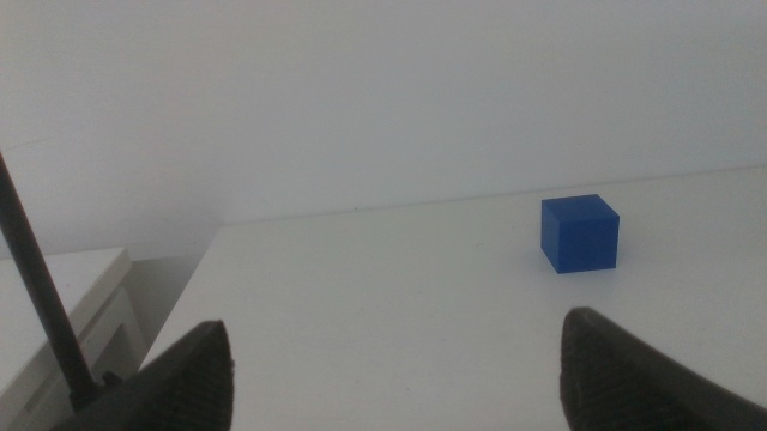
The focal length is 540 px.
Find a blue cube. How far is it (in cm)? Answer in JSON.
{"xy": [579, 219], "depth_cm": 45.8}
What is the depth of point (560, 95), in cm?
60.1
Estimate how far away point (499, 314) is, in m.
0.437
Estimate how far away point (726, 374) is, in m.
0.350
